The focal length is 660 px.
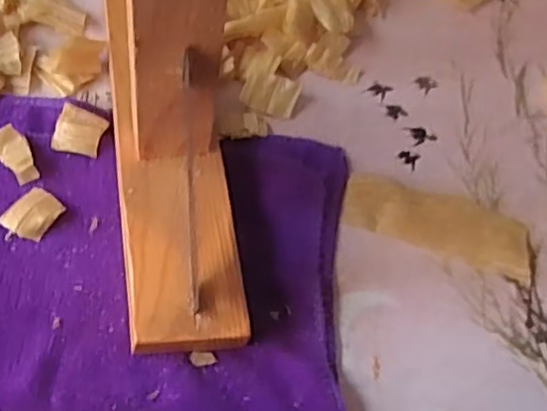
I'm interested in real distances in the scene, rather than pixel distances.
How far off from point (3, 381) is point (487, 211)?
0.228 metres

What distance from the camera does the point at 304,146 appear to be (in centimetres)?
33.1

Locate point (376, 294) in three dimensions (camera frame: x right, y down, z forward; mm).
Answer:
(40, 38, 313)

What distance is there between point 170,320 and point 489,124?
0.196 m

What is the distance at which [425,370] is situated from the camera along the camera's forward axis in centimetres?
30.1

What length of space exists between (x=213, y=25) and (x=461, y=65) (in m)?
0.193

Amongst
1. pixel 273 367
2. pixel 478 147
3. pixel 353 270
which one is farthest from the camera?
pixel 478 147

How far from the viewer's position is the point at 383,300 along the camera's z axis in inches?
12.28

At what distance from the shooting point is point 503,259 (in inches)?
12.92

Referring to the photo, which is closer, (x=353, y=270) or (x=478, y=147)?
(x=353, y=270)

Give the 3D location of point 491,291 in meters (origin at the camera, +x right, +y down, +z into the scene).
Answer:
(0.087, 0.036, 0.324)

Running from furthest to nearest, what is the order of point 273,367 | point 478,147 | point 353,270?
point 478,147 → point 353,270 → point 273,367

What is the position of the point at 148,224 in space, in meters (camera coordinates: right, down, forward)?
(-0.053, 0.008, 0.276)

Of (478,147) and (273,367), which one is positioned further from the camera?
(478,147)

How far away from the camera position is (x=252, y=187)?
0.315 m

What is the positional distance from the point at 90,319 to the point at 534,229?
0.205 meters

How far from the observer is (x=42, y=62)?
0.320 metres

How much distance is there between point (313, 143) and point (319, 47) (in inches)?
2.19

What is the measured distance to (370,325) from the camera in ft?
1.002

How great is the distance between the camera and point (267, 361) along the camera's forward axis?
279mm

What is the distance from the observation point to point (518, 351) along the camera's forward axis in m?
0.315

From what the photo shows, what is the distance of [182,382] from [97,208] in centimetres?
8.6
